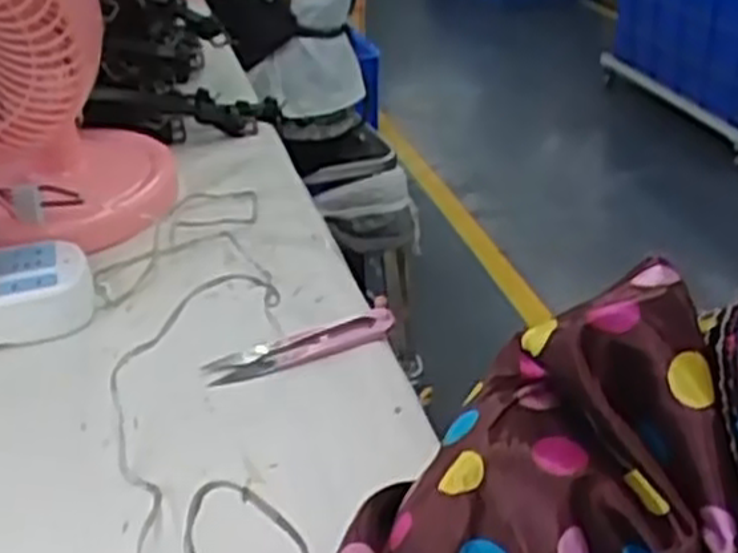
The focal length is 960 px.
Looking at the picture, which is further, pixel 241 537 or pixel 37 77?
pixel 37 77

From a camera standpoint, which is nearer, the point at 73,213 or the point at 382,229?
the point at 73,213

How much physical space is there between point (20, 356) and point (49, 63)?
0.546 feet

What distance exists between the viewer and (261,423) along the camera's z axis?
45.7cm

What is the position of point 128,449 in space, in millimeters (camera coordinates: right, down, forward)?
(-110, 79, 437)

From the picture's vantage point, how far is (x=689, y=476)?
0.30 metres

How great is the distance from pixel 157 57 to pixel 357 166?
66.5 centimetres

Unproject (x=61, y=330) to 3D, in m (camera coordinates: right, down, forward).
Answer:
(-0.172, 0.030, 0.537)

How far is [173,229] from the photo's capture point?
0.62 m

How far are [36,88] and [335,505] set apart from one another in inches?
12.32

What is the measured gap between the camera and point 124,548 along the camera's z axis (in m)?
0.39

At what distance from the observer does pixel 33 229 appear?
1.987ft

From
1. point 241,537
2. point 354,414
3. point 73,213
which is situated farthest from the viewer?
point 73,213

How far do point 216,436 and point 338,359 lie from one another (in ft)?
0.26

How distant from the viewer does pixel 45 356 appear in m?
0.52

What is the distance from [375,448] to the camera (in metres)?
0.44

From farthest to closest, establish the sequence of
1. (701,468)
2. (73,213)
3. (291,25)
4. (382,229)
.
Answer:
(382,229)
(291,25)
(73,213)
(701,468)

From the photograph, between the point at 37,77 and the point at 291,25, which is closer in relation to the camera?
the point at 37,77

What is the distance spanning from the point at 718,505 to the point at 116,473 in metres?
0.26

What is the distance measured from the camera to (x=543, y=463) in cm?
30.0

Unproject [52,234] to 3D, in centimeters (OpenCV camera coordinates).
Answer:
(-20.0, -2.6, 60.3)

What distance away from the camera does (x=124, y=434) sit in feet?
1.45

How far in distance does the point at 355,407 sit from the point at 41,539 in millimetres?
152
